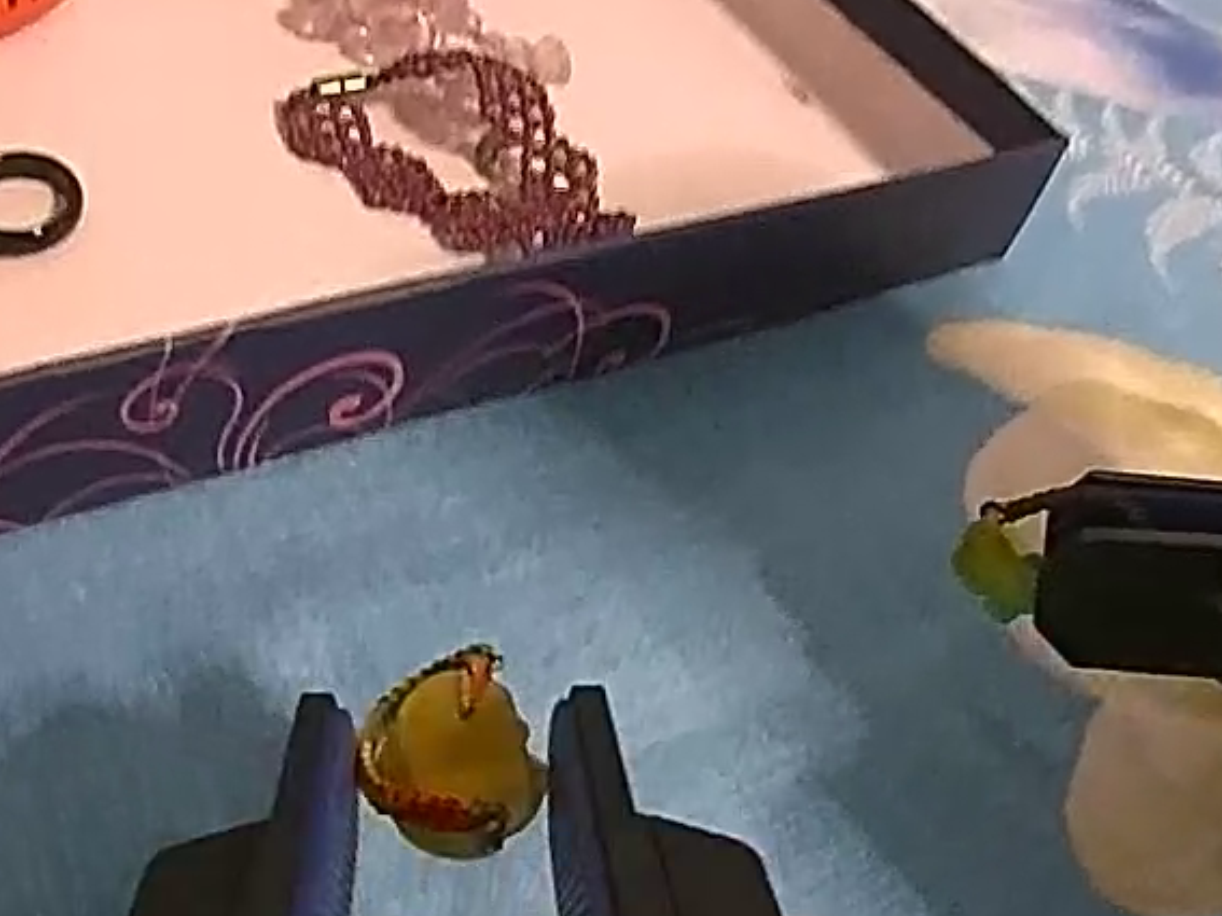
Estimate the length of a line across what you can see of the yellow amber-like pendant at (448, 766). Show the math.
Physical size: about 1.9 cm
Edge pixels: (410, 677), (487, 855)
Size in pixels = sqrt((487 - 410)^2 + (855 - 677)^2) = 194 px
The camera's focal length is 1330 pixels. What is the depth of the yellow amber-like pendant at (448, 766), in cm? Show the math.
Distance = focal length * physical size / size in pixels = 1330 * 1.9 / 194 = 13.0 cm
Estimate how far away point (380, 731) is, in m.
0.12
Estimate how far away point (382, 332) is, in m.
0.17
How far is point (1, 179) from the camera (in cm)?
21.2
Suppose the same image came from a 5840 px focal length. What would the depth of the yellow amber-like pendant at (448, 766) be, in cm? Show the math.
Distance = focal length * physical size / size in pixels = 5840 * 1.9 / 194 = 57.2 cm
